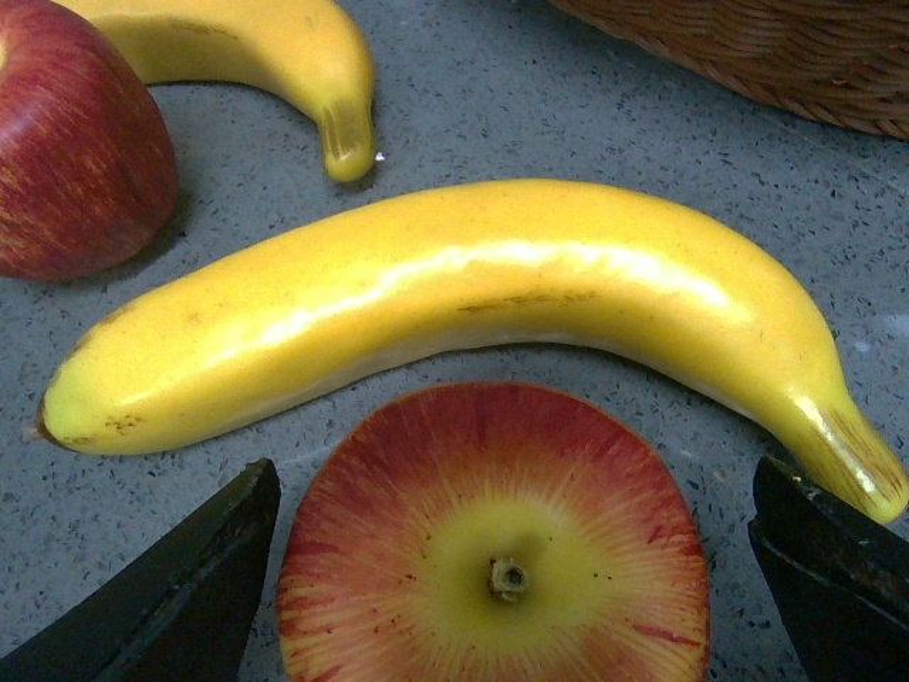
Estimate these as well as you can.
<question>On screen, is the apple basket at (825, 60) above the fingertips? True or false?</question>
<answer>true</answer>
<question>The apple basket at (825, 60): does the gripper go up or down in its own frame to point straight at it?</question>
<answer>up</answer>
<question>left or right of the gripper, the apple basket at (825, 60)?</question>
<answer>right</answer>
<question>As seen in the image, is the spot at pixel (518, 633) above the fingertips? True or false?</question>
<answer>false</answer>
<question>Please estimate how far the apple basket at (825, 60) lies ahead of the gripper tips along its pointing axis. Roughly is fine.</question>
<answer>0.11 meters</answer>
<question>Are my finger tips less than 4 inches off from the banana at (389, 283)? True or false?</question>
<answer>true</answer>
